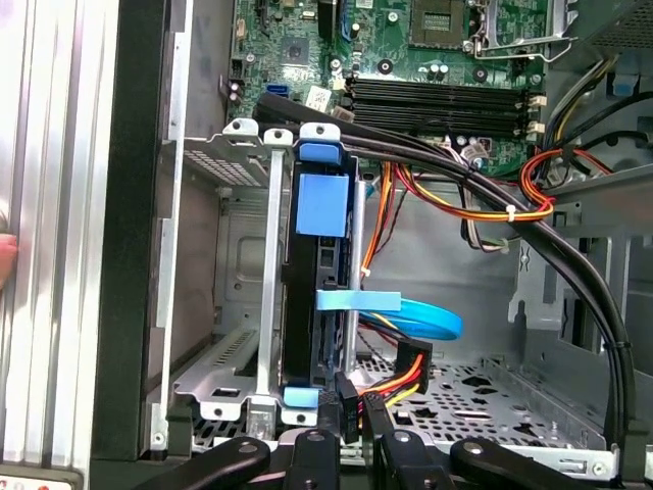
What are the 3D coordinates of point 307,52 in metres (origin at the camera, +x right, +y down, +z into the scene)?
(-0.015, -0.153, 0.313)

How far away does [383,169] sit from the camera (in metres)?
0.261

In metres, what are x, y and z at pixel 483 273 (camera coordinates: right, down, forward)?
(0.130, 0.019, 0.333)

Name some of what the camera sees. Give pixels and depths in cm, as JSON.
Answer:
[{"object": "disk", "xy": [318, 256], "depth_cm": 17.9}]

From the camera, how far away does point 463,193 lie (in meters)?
0.264

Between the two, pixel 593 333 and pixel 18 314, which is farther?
pixel 18 314

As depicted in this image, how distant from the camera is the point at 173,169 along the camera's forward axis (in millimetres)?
166

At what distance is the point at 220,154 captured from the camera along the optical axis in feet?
0.660

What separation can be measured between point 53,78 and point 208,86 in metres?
0.159

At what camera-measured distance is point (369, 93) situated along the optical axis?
1.009 feet

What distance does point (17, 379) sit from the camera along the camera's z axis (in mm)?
330

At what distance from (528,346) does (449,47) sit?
0.241m

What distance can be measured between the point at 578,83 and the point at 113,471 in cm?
38.1

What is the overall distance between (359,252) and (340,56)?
19.9 centimetres

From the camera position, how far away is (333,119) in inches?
9.54

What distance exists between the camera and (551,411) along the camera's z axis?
0.219 meters

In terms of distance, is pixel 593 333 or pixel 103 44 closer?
pixel 593 333

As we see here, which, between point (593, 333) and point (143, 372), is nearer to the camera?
point (143, 372)
